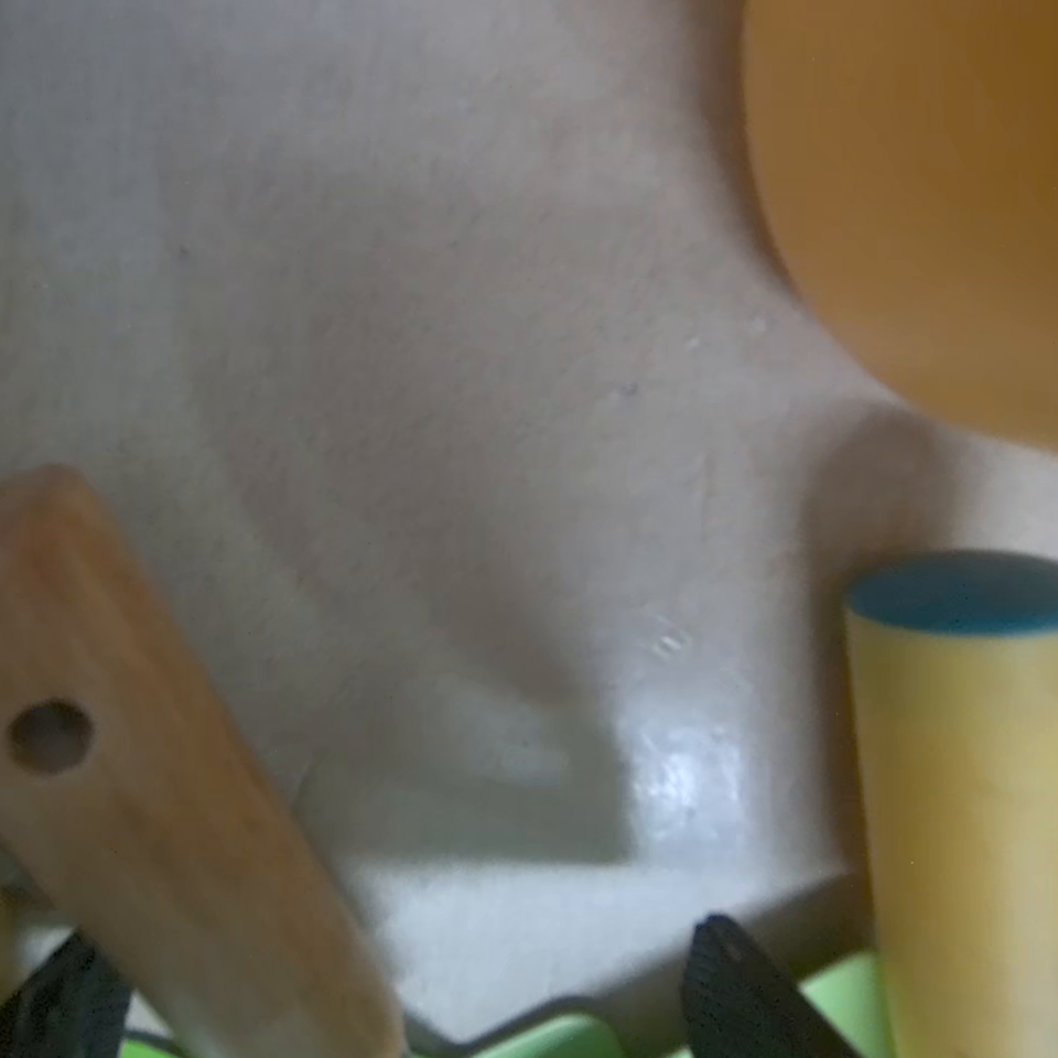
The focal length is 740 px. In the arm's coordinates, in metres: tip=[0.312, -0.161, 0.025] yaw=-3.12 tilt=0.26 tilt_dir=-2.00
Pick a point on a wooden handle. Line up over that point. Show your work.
Wooden handle: at (129, 781)
Spot straight below the gripper: (427, 908)
Offset right in the picture: about -0.029 m
Offset up in the picture: about 0.036 m
Picture right, in the arm's axes = (cos(yaw), sin(yaw)) = (cos(-3.12), sin(-3.12)) = (-1.000, -0.022)
Picture up, in the arm's axes = (-sin(yaw), cos(yaw)) = (0.022, -1.000)
Move = offset right * picture right + offset up * picture up = -0.029 * (-1.000, -0.022) + 0.036 * (0.022, -1.000) = (0.030, -0.035) m
New position = tip + move = (0.312, -0.161) + (0.030, -0.035) = (0.342, -0.196) m
Length of the move = sqrt(0.030^2 + (-0.035)^2) = 0.046 m
Lined up before moving (within 0.02 m)? 0.046 >= 0.02, so no
